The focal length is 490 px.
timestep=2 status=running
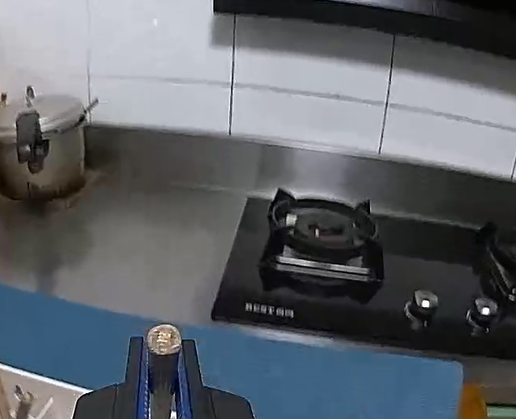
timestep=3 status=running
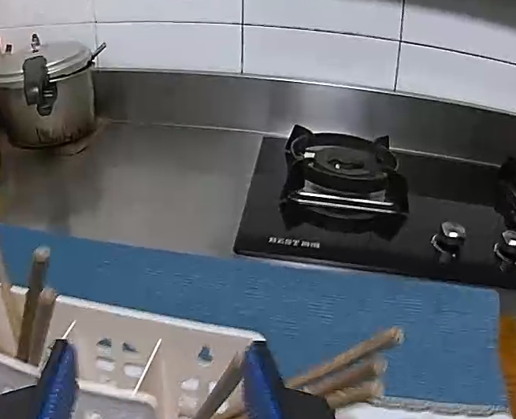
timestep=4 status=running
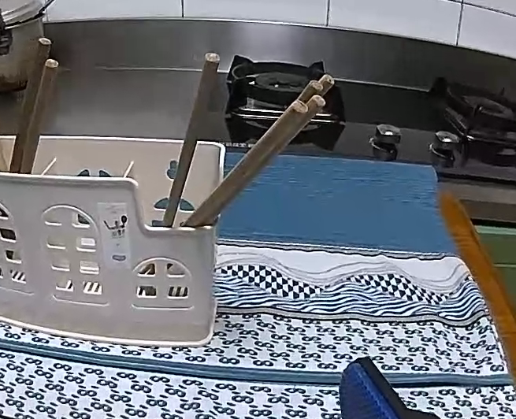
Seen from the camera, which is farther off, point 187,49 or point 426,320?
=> point 187,49
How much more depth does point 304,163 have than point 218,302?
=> 7in
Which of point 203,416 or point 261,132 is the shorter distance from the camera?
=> point 203,416
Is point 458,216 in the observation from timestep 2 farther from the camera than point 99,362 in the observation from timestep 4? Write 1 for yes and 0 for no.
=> 1
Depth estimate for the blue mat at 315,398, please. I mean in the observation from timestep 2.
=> 20in
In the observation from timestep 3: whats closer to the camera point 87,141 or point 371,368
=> point 371,368
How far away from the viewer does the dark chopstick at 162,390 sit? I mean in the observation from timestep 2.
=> 4in
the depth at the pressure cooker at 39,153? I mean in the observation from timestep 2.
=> 31in
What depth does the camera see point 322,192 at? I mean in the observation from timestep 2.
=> 42in
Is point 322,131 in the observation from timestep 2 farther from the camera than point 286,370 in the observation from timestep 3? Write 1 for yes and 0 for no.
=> 1
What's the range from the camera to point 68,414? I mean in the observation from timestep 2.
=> 12in
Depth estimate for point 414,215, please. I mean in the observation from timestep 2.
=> 41in
